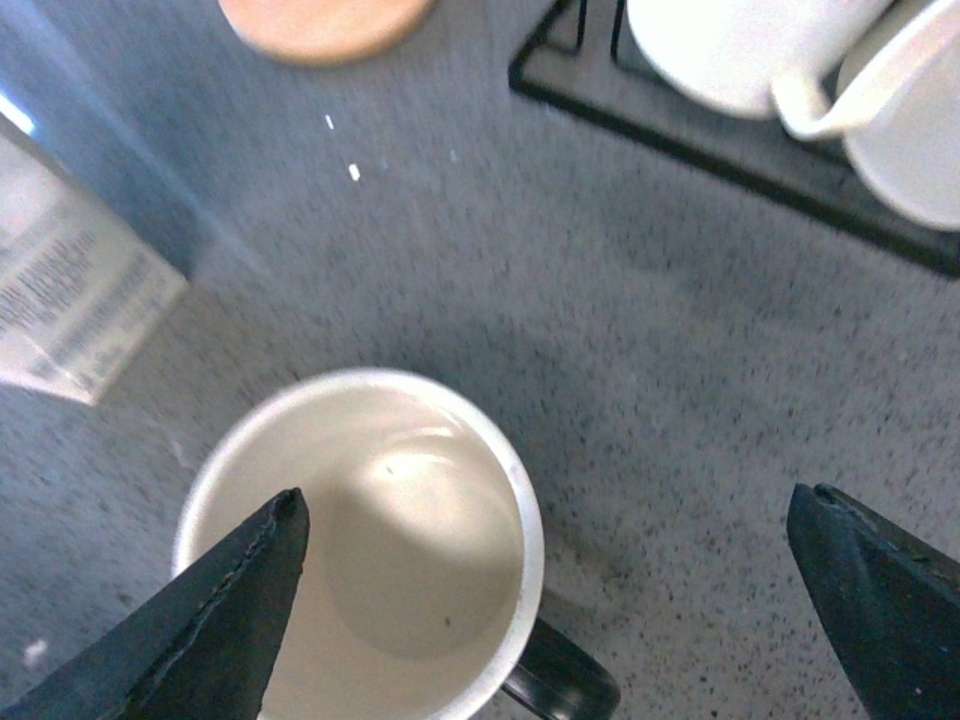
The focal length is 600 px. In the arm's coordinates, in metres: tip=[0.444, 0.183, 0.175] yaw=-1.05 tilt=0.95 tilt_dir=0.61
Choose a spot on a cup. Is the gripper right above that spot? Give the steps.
Cup: pixel (414, 621)
Spot straight below the gripper: (534, 545)
Offset right in the image ≈ -0.048 m
Offset up in the image ≈ -0.017 m
Image right, in the arm's axes = (cos(yaw), sin(yaw)) = (cos(-1.05), sin(-1.05)) = (0.498, -0.867)
Image up, in the arm's axes = (-sin(yaw), cos(yaw)) = (0.867, 0.498)
Move = offset right * image right + offset up * image up = -0.048 * (0.498, -0.867) + (-0.017) * (0.867, 0.498) = (-0.039, 0.033) m
Goal = tip + move = (0.444, 0.183) + (-0.039, 0.033) = (0.405, 0.216) m
Length of the move = sqrt((-0.039)^2 + 0.033^2) = 0.051 m
Lined up (within 0.02 m)? 0.051 >= 0.02, so no
